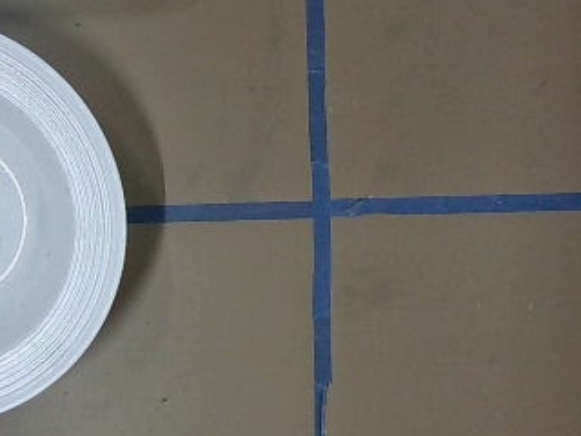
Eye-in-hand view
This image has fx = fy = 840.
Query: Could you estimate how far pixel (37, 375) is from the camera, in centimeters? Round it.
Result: Roughly 46 cm
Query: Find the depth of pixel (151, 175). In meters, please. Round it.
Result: Roughly 0.47 m
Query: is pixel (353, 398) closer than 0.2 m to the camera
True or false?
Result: False
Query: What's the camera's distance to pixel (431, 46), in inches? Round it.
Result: Roughly 18 in
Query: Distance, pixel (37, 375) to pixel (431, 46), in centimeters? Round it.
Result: Roughly 28 cm
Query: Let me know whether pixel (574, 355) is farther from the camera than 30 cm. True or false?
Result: True
